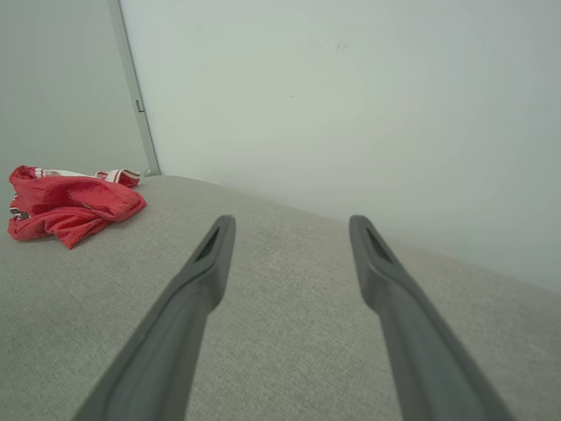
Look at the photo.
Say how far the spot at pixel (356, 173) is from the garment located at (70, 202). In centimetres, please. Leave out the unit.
49.5
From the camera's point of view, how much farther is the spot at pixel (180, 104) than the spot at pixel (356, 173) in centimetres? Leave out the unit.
22.8
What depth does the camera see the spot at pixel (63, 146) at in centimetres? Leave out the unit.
76.2
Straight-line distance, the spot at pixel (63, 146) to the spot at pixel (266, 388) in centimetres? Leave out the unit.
84.8
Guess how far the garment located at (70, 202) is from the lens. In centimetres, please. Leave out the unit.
41.3
